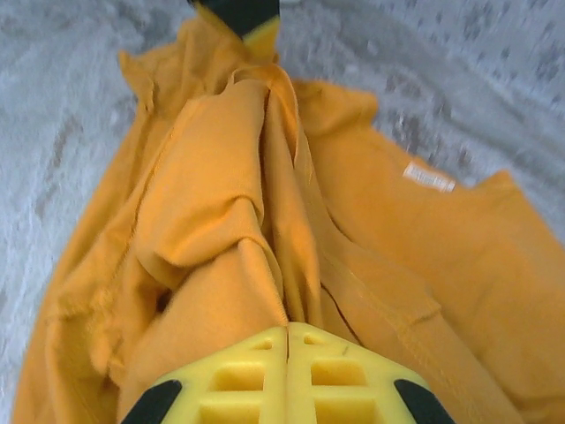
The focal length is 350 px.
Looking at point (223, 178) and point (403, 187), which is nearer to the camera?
point (223, 178)

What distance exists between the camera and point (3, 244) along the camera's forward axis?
9.69 inches

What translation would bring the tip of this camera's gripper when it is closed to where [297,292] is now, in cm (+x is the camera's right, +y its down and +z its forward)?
(0.5, 0.0, 6.0)

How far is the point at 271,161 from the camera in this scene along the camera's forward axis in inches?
7.77

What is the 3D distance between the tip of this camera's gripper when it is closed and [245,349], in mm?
20

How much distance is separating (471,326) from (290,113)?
199mm

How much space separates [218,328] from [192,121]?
0.131m

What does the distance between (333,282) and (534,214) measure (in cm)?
19.5

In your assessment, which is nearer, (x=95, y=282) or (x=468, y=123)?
(x=95, y=282)

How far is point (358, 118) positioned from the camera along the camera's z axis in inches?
13.76

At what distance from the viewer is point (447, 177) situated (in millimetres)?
319

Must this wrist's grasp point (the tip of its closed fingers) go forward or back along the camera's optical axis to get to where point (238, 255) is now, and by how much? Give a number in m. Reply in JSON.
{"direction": "forward", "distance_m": 0.041}

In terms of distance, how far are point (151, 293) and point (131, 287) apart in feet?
0.034

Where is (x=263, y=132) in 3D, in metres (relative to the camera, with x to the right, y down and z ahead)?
(-0.013, -0.050, 0.216)

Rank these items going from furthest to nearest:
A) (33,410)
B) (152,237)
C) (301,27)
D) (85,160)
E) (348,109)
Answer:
(301,27)
(348,109)
(85,160)
(33,410)
(152,237)

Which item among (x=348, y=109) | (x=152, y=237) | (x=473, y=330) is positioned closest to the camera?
(x=152, y=237)

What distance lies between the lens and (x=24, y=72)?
37.1cm

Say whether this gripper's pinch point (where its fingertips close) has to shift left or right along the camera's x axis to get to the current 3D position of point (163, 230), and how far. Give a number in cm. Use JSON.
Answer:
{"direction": "left", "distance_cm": 5.6}

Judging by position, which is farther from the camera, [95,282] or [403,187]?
[403,187]

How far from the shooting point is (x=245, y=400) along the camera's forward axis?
5.9cm

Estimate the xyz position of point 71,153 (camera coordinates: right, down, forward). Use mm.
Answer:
(-190, -53, 306)

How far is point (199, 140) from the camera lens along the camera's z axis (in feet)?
0.603

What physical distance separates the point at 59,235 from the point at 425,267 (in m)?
0.276

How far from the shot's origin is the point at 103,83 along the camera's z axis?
37.2cm

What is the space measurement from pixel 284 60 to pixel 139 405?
43.7cm

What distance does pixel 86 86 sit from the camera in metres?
0.366

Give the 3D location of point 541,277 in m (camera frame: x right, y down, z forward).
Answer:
(0.186, 0.047, 0.246)
